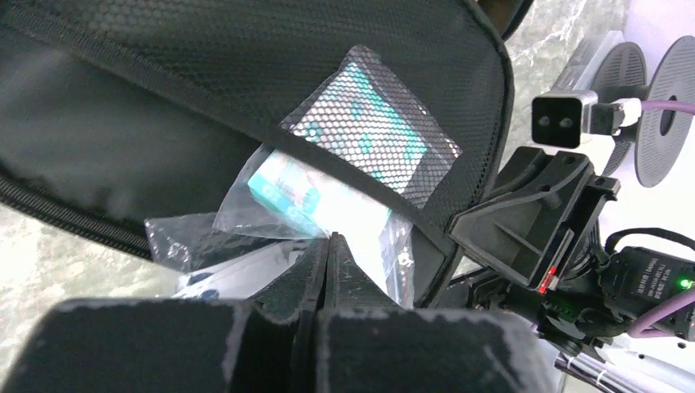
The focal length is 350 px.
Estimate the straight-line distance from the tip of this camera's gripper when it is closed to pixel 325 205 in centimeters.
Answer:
2.2

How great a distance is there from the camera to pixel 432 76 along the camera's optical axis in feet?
0.739

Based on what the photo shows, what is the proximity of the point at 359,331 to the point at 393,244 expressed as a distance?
0.517 ft

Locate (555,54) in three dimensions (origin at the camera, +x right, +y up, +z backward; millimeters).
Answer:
(289, 200, -485)

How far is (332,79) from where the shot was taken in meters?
0.184

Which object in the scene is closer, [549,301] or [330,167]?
[330,167]

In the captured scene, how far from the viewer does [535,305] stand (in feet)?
1.621

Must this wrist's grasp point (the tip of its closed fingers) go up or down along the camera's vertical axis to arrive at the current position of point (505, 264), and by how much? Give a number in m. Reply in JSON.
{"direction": "down", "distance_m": 0.025}

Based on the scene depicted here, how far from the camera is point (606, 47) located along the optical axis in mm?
483

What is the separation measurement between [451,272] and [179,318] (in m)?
0.208

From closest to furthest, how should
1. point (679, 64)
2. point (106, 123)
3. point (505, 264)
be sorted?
point (106, 123) → point (505, 264) → point (679, 64)

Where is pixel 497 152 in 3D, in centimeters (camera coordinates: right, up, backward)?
(10.0, 3.1, -23.4)

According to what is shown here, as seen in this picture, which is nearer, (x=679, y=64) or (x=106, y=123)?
(x=106, y=123)

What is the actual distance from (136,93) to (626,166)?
67.9 cm

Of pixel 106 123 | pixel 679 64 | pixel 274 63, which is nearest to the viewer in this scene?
pixel 106 123

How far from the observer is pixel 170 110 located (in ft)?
0.494

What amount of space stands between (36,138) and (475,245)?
0.224 meters

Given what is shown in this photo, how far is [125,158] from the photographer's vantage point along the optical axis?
145 mm

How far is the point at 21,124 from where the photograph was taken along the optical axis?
0.426 ft

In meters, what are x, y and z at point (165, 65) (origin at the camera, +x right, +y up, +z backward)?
(-0.072, 0.053, -0.140)

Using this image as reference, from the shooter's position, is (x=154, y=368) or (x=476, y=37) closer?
(x=154, y=368)

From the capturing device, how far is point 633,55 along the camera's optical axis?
51.1 centimetres

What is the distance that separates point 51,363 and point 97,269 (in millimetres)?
260

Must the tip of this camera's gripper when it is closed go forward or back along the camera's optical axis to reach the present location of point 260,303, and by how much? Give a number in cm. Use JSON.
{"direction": "back", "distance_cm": 7.4}

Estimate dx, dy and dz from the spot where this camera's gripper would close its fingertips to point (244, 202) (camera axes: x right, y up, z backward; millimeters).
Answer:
(-40, 16, -9)

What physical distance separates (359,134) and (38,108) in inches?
5.20

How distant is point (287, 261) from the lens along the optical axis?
15.8 cm
